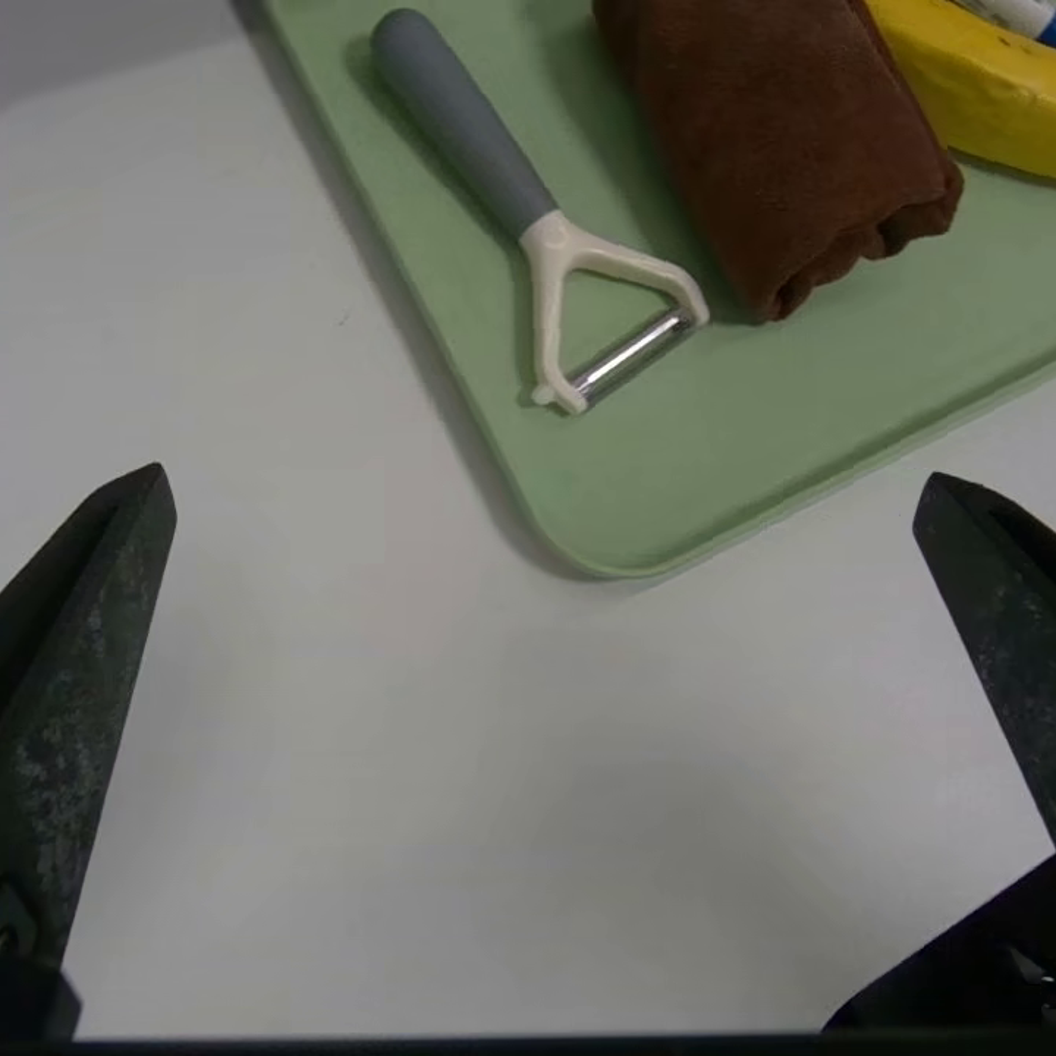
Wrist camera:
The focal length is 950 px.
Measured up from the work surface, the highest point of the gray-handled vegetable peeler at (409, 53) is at 2.2 cm.
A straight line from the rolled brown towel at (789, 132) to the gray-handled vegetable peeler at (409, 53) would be 12.2 cm long.
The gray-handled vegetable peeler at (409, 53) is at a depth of 30.3 cm.
